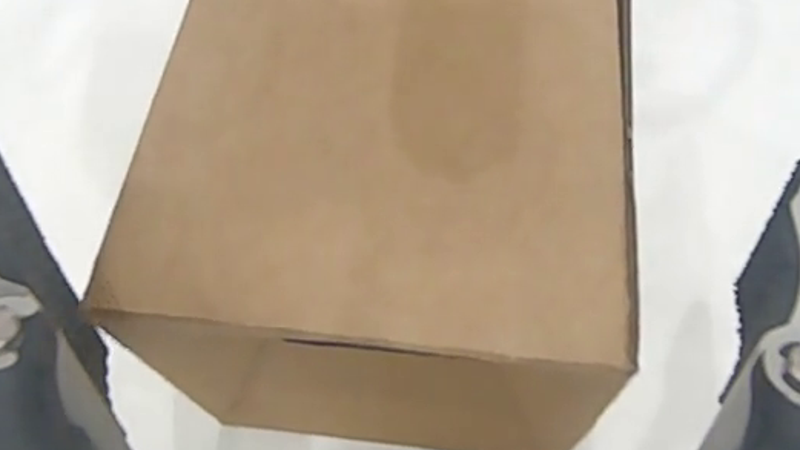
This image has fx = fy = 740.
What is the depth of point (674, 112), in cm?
21.9
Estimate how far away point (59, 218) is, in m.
0.205
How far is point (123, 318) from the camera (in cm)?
10.9
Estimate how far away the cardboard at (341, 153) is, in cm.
11.9
